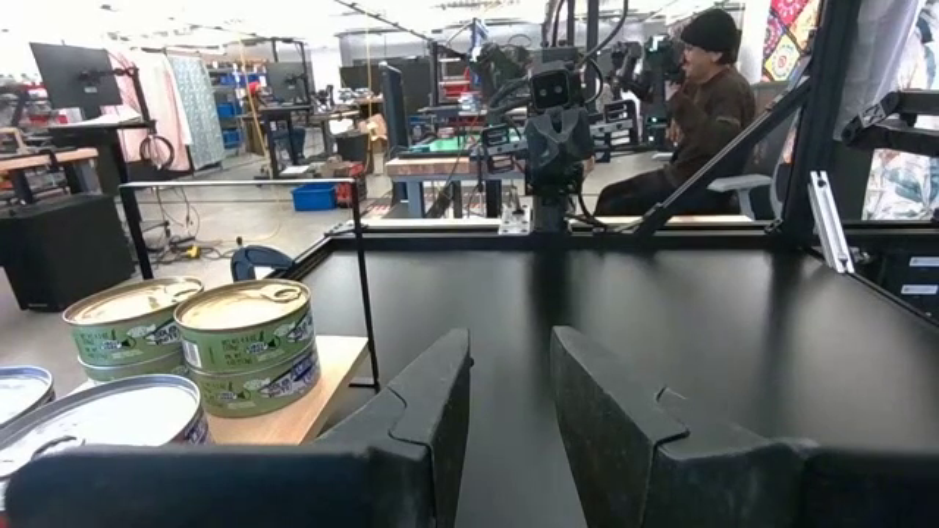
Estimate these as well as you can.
Q: How far would my fingertips travel in a straight line to get to the green albacore tuna can near x=253, y=393? (in cm) Return JSON.
A: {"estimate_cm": 26.0}
Q: How far is the tin near x=27, y=393 beyond where the jaws currently end, along the gripper axis? (in cm) Return JSON.
A: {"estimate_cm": 10.6}
Q: Work out how much the end effector should move sideways and vertically to point at the tin near x=27, y=393. (in cm) Return JSON. Count right and up as positive.
A: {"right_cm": -23.8, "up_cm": -8.7}
Q: In the direction the gripper is pointing, how far off is the green-labelled can near x=245, y=321? (in cm) Return JSON.
A: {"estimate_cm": 17.9}
